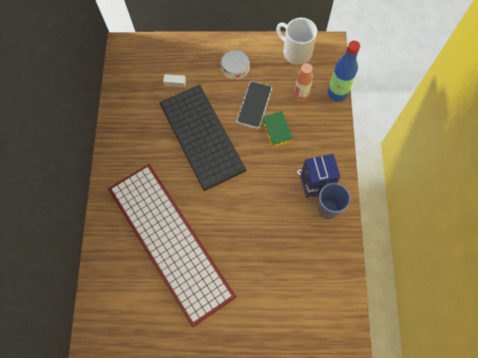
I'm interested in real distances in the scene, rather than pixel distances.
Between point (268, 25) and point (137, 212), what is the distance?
3.274 feet

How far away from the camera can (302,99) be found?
1387 millimetres

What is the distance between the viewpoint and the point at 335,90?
52.49 inches

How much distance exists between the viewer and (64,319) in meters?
1.134

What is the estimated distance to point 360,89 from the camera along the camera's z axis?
7.806 ft

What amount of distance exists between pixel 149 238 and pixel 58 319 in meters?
0.286

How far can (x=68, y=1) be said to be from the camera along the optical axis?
1.153 meters

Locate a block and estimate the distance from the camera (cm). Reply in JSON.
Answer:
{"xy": [174, 80], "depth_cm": 138.9}

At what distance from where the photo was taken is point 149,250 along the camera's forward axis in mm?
1232

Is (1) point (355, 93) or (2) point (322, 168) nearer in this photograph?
(2) point (322, 168)

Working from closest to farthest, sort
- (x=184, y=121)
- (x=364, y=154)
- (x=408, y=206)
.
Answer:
(x=184, y=121) → (x=408, y=206) → (x=364, y=154)

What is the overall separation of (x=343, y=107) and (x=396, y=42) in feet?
4.287

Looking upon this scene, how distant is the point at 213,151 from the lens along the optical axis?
1.319 m

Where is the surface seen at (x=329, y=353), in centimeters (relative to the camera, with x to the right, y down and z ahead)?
(21.9, 42.2, 115.4)

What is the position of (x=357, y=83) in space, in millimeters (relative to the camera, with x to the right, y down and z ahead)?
(593, -481, 2391)

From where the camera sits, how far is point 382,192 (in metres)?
2.195

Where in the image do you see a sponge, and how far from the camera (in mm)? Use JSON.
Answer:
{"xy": [277, 129], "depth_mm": 1327}

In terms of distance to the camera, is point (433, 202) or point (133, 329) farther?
point (433, 202)

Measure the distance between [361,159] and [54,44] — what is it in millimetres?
1557
